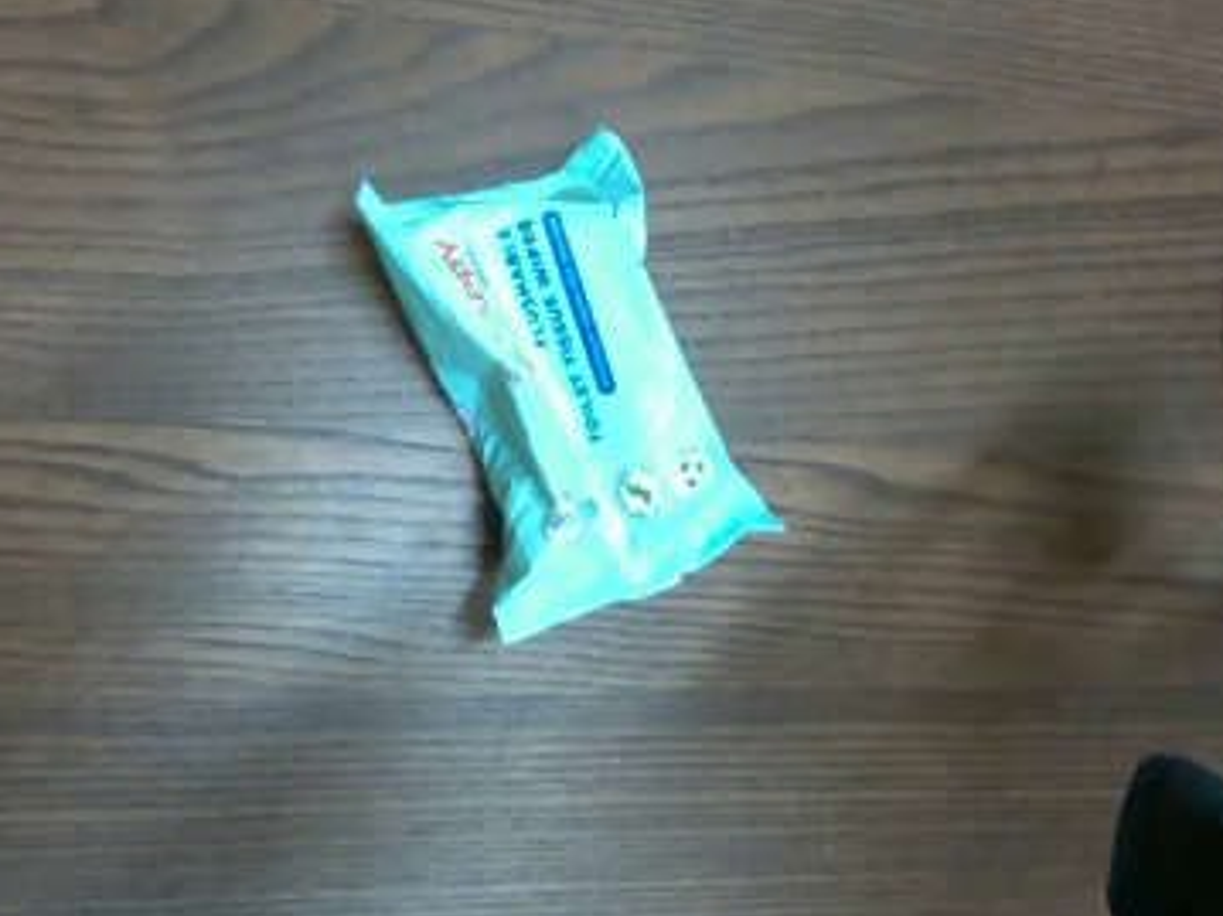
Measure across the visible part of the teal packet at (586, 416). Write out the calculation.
True span ≈ 11.3 cm
Edges: (511, 186), (645, 594)
Span in pixels = √((645 − 511)² + (594 − 186)²) = 429 px
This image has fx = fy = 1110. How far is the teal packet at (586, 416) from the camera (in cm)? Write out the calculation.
Depth = focal length × true span ÷ span in pixels = 1110 × 11.3 ÷ 429 = 29.2 cm
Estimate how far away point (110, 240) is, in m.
0.294
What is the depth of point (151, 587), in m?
0.285
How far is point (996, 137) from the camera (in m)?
0.367
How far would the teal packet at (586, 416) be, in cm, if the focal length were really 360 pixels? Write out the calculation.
Depth = focal length × true span ÷ span in pixels = 360 × 11.3 ÷ 429 = 9.5 cm
